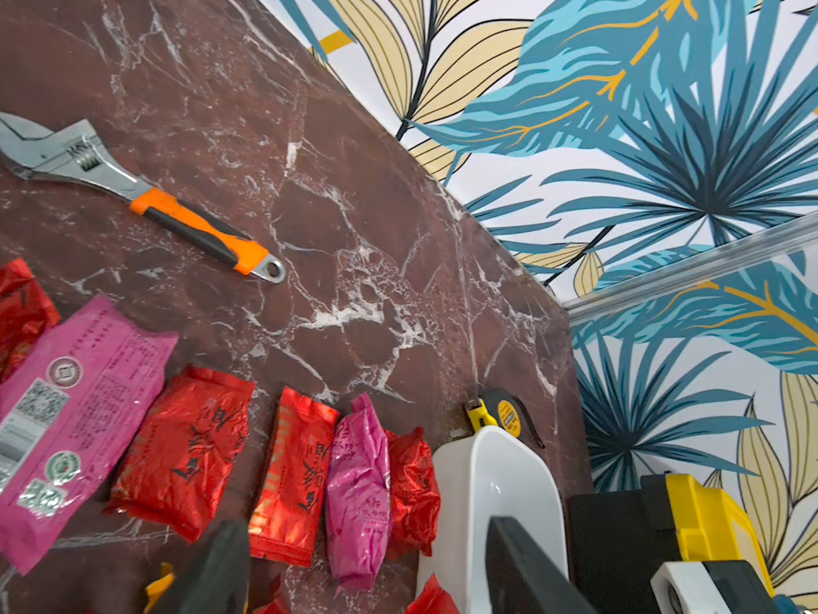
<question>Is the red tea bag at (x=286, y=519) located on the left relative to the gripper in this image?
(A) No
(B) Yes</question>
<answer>(B)</answer>
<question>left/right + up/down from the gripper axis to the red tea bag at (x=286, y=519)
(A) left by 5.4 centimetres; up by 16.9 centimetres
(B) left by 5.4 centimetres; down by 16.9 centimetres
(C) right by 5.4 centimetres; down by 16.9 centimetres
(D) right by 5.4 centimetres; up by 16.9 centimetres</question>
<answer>(B)</answer>
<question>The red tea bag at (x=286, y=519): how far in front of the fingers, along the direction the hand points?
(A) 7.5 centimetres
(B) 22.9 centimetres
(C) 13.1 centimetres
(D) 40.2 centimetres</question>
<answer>(C)</answer>
